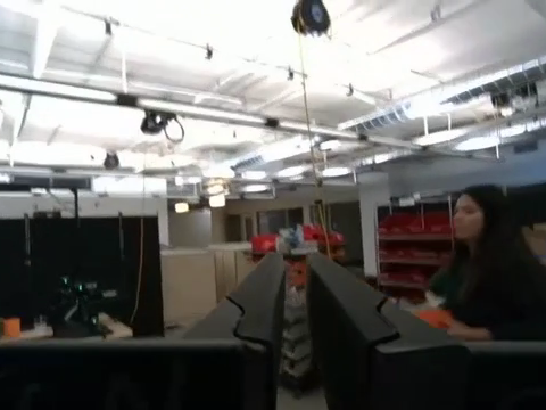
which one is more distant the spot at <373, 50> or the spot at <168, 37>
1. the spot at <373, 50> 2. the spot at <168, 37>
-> 1
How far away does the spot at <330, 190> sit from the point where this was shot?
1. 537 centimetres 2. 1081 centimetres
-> 1
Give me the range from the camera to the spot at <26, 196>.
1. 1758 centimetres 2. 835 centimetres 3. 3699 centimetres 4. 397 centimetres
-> 4
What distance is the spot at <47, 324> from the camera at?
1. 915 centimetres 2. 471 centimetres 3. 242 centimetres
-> 3
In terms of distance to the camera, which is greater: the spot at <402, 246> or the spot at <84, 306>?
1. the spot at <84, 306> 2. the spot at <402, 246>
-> 2
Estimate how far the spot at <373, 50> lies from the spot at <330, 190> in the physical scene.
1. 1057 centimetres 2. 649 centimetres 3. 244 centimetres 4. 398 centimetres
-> 3
